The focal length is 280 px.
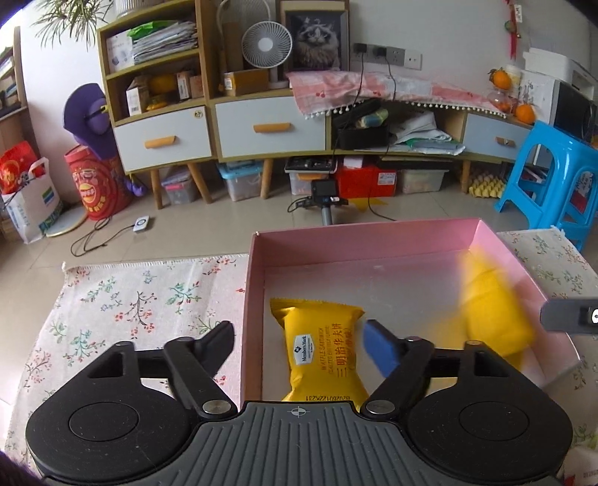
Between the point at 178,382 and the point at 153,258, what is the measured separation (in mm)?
870

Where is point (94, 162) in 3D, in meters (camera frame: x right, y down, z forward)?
(-0.856, -0.401, 0.880)

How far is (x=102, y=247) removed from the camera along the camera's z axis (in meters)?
0.874

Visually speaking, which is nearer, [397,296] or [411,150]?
[397,296]

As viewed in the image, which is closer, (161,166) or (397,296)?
(397,296)

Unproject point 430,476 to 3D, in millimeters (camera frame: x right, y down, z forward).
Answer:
(24, 41, 36)

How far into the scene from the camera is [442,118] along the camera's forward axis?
944 millimetres

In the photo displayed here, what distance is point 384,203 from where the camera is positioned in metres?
1.011

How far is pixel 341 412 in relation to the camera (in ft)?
0.191

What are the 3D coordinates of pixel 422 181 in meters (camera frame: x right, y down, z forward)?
(0.504, -0.316, 1.042)

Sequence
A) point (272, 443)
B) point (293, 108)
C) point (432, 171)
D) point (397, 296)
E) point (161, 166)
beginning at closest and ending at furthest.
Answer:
point (272, 443) → point (397, 296) → point (293, 108) → point (161, 166) → point (432, 171)

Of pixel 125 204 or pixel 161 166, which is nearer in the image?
pixel 161 166

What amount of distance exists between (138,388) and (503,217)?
1.298m

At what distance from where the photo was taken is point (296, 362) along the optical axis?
157 millimetres

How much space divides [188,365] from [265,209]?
37.68 inches

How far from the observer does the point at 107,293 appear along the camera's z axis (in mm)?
263

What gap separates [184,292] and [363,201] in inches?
34.51

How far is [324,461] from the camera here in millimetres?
43

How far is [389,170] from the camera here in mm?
981

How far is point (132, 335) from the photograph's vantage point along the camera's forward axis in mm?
225

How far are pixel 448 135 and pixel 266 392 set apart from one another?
1097mm

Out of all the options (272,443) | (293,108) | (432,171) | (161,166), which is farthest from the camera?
(432,171)

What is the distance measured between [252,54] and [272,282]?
913 mm
